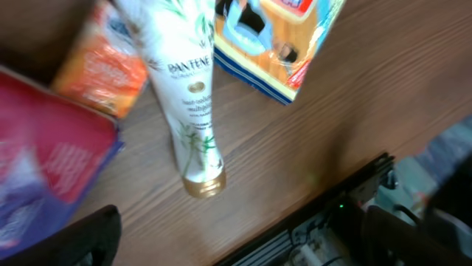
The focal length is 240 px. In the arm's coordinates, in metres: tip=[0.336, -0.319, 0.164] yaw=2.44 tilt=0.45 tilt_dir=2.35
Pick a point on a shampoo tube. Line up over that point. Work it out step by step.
Shampoo tube: pixel (171, 26)
Where the gripper would land: (168, 107)
Gap right in the picture ~ 0.005 m
Gap up in the picture ~ 0.062 m
Picture right, in the arm's axes = (cos(yaw), sin(yaw)) = (cos(2.44), sin(2.44)) = (-0.764, 0.645)
Picture up, in the arm's axes = (-sin(yaw), cos(yaw)) = (-0.645, -0.764)
Move = gap right * picture right + gap up * picture up = 0.005 * (-0.764, 0.645) + 0.062 * (-0.645, -0.764) = (-0.044, -0.044) m
Target = tip + move = (0.336, -0.319) + (-0.044, -0.044) = (0.292, -0.363) m
Length of the move = sqrt((-0.044)**2 + (-0.044)**2) = 0.062 m
Lined up already (within 0.02 m)? 0.062 >= 0.02, so no
